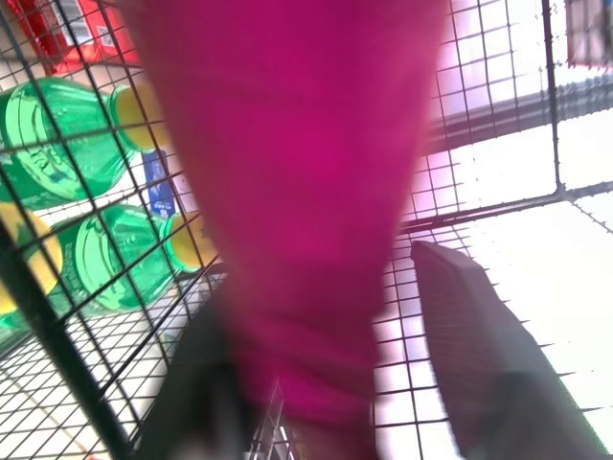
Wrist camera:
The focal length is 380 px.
Where along the depth axis is point x=372, y=63, counting from the camera?
[A] 16.2 centimetres [B] 7.5 centimetres [C] 76.0 centimetres [D] 35.1 centimetres
[B]
Camera distance of point x=476, y=336?
[A] 21.8 centimetres [B] 6.7 centimetres [C] 39.4 centimetres [D] 12.1 centimetres
[B]
Give the 3D distance separating point x=266, y=48 and point x=231, y=358.
[A] 1.5 centimetres [B] 5.8 centimetres [C] 2.9 centimetres [D] 11.5 centimetres
[B]
What distance is point x=218, y=374 from the camera at?
[A] 6.4 centimetres [B] 10.6 centimetres
[A]
